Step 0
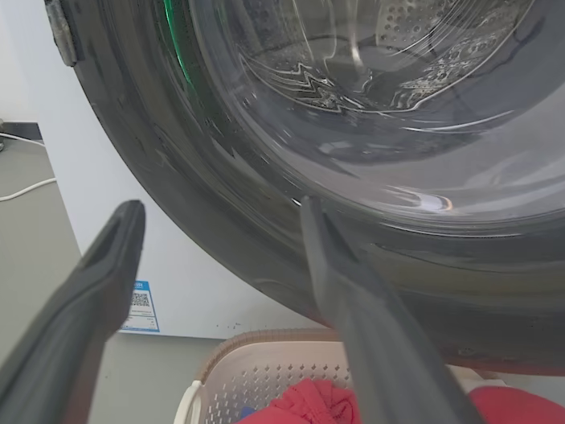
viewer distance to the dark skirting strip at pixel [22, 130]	38.0 inches
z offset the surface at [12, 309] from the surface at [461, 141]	8.7 inches
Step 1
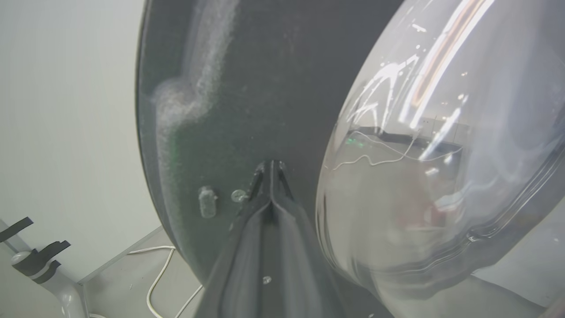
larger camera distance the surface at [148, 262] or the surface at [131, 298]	The surface at [148, 262]
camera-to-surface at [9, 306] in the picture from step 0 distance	23.3 inches
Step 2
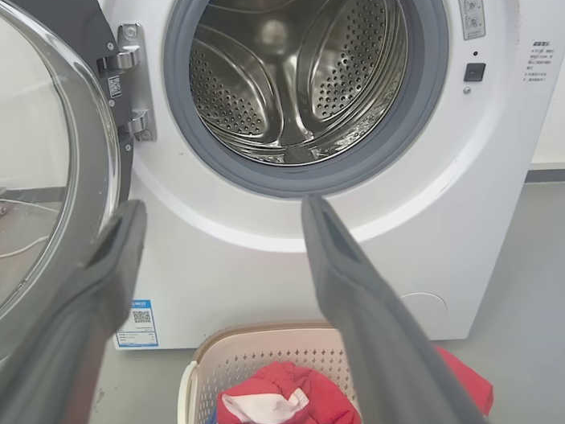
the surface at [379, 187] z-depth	21.9 inches
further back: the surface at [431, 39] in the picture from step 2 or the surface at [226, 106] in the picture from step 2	The surface at [226, 106] in the picture from step 2
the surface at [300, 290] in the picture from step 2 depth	24.2 inches
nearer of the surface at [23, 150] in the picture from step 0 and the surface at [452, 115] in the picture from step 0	The surface at [452, 115] in the picture from step 0
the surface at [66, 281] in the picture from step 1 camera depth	24.2 inches
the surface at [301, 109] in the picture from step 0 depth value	14.4 inches
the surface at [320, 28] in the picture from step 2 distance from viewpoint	30.9 inches
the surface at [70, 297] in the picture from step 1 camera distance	23.3 inches
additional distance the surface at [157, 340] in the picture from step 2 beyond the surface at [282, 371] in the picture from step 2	4.2 inches
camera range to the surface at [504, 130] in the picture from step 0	14.2 inches
